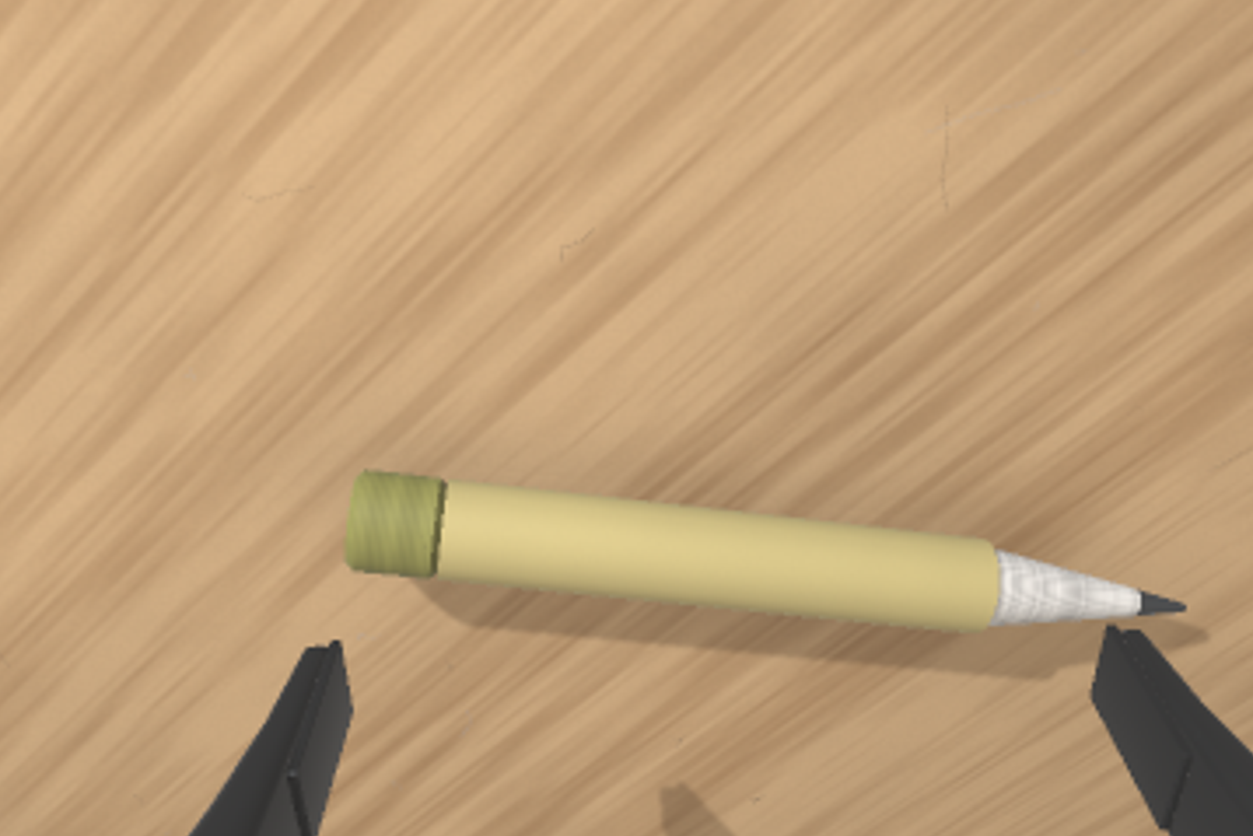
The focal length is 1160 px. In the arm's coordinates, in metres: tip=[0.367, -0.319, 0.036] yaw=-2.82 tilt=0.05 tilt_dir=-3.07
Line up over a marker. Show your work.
Marker: pixel (712, 557)
Where the gripper would land: (697, 532)
Error right in the image: about 0.001 m
Error up in the image: about -0.003 m
Image right, in the arm's axes = (cos(yaw), sin(yaw)) = (cos(-2.82), sin(-2.82)) = (-0.949, -0.316)
Image up, in the arm's axes = (-sin(yaw), cos(yaw)) = (0.316, -0.949)
Move = error right * image right + error up * image up = 0.001 * (-0.949, -0.316) + (-0.003) * (0.316, -0.949) = (-0.002, 0.003) m
Goal = tip + move = (0.367, -0.319) + (-0.002, 0.003) = (0.365, -0.316) m
Length of the move = sqrt((-0.002)^2 + 0.003^2) = 0.004 m
Already lined up (within 0.02 m)? 0.004 < 0.02, so yes
